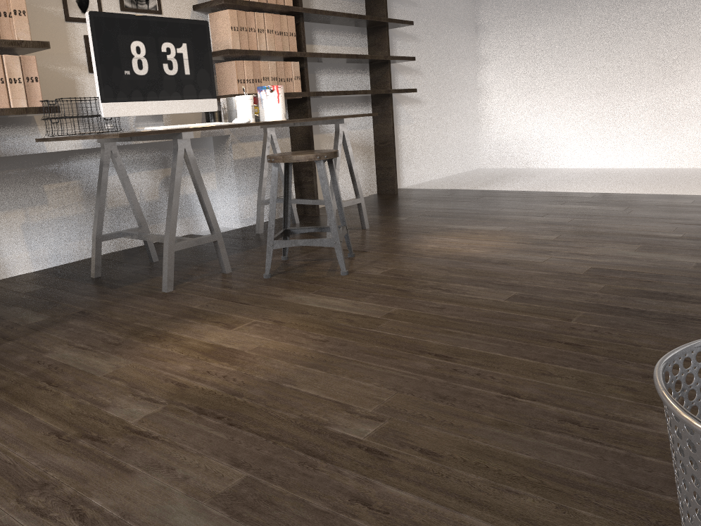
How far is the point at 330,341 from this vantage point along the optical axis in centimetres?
191

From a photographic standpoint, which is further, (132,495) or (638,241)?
(638,241)

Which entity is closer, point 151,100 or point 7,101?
point 7,101

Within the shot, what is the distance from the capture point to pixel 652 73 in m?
5.31

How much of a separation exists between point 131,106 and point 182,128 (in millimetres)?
424

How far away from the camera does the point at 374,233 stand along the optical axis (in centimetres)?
350

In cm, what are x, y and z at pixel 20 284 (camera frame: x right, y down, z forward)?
(-153, 10, 291)

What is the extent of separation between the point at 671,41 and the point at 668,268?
3664 mm

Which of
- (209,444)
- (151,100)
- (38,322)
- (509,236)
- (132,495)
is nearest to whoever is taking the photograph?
(132,495)

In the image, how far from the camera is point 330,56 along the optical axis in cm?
411

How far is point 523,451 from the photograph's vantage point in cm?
125

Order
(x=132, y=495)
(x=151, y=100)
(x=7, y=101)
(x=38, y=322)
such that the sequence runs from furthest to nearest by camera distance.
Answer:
(x=151, y=100) → (x=7, y=101) → (x=38, y=322) → (x=132, y=495)

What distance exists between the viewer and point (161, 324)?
7.19 ft

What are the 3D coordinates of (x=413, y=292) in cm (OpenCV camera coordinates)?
(24, 11, 234)

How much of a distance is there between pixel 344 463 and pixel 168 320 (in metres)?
1.17

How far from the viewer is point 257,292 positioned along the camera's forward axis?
8.20 feet

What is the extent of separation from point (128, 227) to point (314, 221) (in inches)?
44.6

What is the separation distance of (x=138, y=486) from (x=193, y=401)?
358 mm

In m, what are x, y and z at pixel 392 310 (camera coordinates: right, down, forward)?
(0.14, 0.16, 2.17)

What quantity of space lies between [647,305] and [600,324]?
0.25 metres

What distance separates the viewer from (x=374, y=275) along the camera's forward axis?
2.62m

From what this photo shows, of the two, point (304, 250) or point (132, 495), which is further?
point (304, 250)

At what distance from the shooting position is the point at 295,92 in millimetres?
3878
